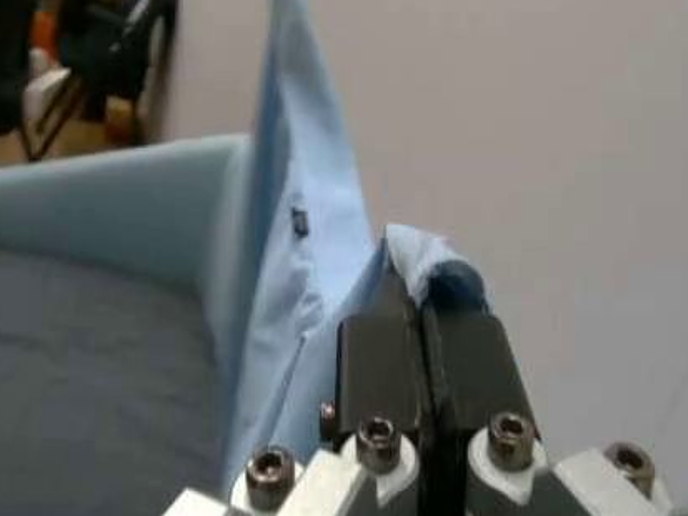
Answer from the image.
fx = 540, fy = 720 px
Q: How far are the surface at <150, 260> and the surface at <99, 278> from each other? I need it in m.
A: 0.15
Q: How far are the surface at <120, 190> and the surface at <100, 125> from each other? I need it in m.
A: 1.59
Q: How far are the surface at <94, 67> and the surface at <192, 30> from each other? I need it in m.
A: 0.57
Q: How far back from the lens is the surface at <100, 125>? I need it in m.
A: 2.81
Q: What's the depth of the surface at <120, 190> in this frame? I need it in m.
A: 1.41
Q: Estimate depth: the surface at <99, 278>. I need it in m.
A: 1.35
Q: depth check: the surface at <192, 30> vs the surface at <150, 260>, which is farther
A: surface at <192, 30>
Q: How far away does the surface at <94, 67> sit from the point where this was shot? I need it in m.
A: 2.57
